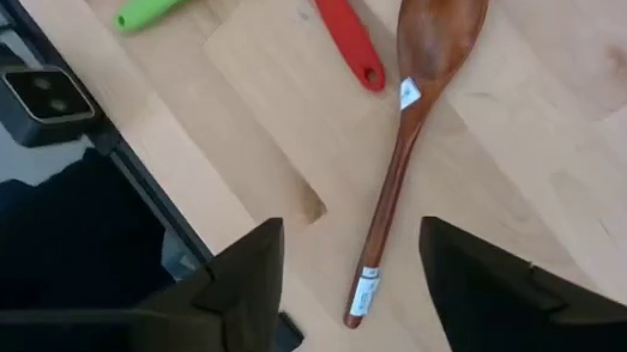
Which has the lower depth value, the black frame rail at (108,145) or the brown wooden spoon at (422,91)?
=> the brown wooden spoon
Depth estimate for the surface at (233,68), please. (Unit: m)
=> 0.245 metres
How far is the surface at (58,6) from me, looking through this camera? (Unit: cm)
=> 27.1 centimetres
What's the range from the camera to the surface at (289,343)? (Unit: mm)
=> 273 millimetres
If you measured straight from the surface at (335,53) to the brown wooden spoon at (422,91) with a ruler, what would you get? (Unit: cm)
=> 5.6 centimetres
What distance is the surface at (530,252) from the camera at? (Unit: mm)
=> 216 millimetres
